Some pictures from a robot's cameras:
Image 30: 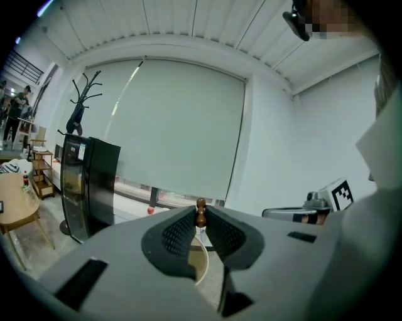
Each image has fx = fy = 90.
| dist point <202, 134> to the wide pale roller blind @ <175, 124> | 33 cm |
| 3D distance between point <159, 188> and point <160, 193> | 28 cm |
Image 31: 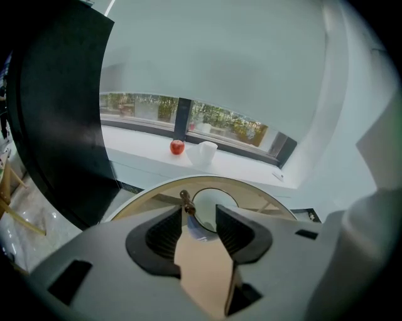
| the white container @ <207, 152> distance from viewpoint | 49 cm |
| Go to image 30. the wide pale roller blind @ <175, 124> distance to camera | 106 cm |
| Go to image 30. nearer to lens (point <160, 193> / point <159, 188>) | point <159, 188> |
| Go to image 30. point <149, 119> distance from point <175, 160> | 58 cm |
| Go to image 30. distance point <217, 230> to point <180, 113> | 121 cm |
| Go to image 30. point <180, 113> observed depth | 106 cm |
